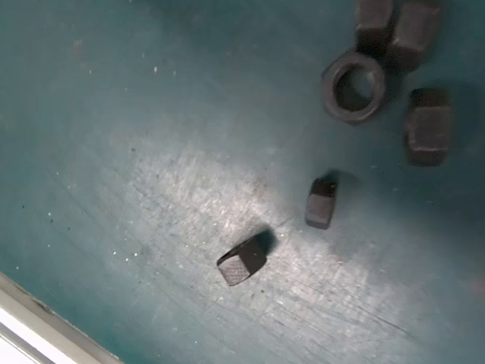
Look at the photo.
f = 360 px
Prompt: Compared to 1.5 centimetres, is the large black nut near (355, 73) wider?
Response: yes

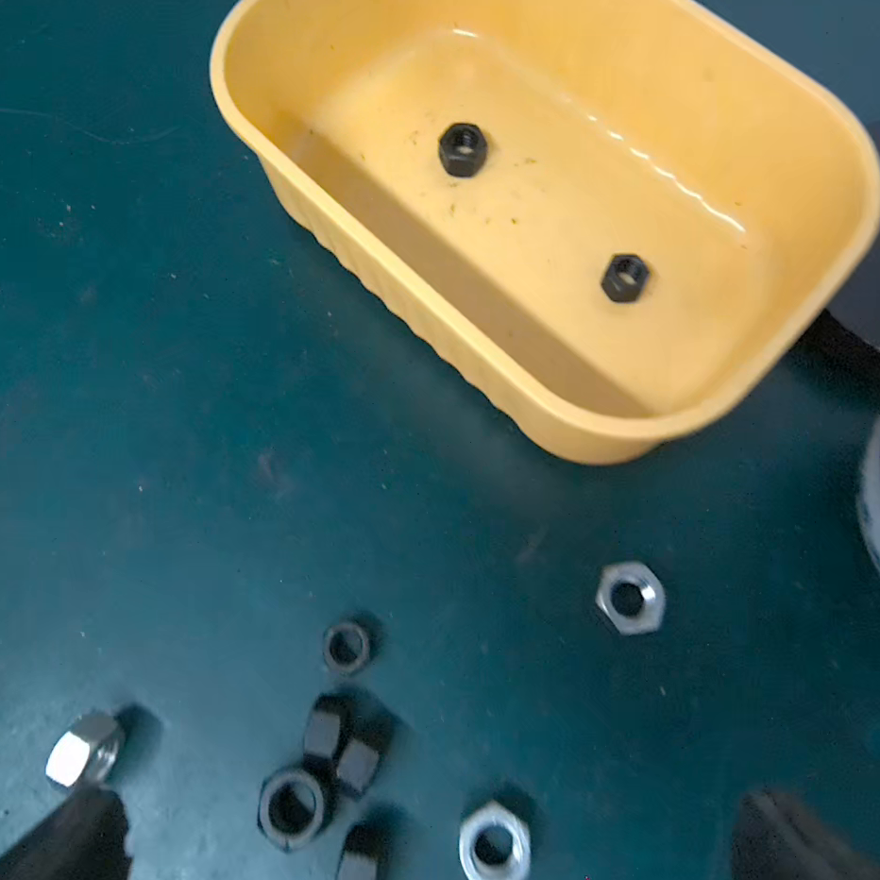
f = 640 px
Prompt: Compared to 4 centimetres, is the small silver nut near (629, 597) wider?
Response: no

